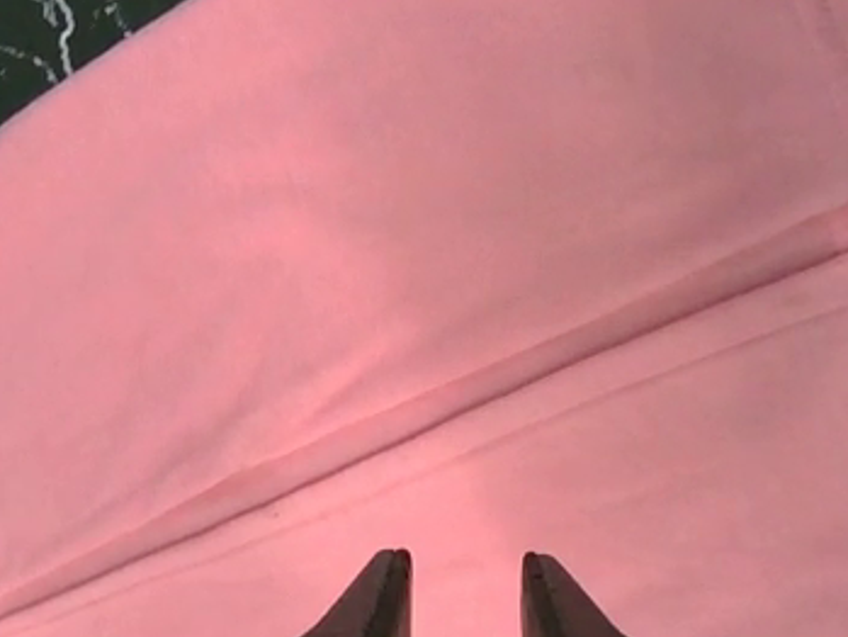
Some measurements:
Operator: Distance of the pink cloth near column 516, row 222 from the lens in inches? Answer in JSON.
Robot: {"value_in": 9.5}
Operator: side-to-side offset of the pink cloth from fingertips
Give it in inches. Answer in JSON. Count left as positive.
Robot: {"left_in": -0.5}
